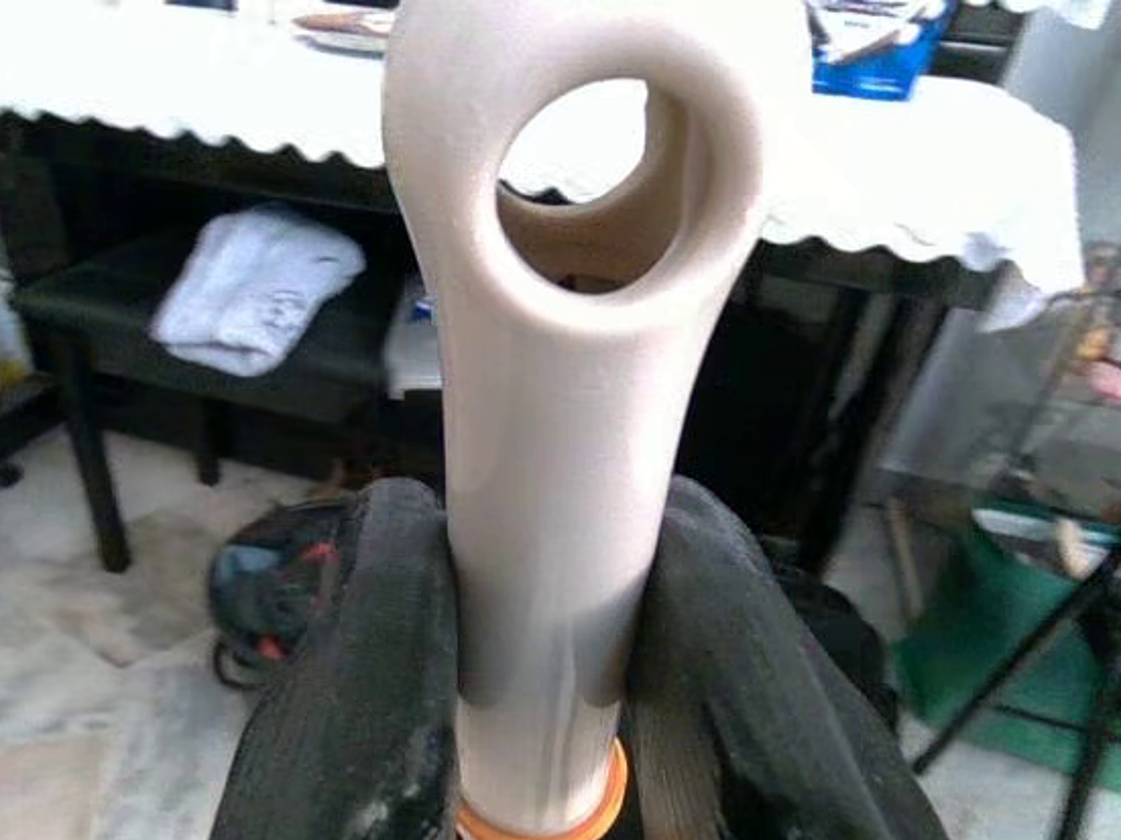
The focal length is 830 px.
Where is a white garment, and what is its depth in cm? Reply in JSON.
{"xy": [263, 269], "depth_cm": 91.0}
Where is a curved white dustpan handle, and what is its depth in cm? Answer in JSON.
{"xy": [566, 387], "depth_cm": 6.4}
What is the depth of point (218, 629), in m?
0.835
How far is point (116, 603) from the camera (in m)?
1.188
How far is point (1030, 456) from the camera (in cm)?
111.9
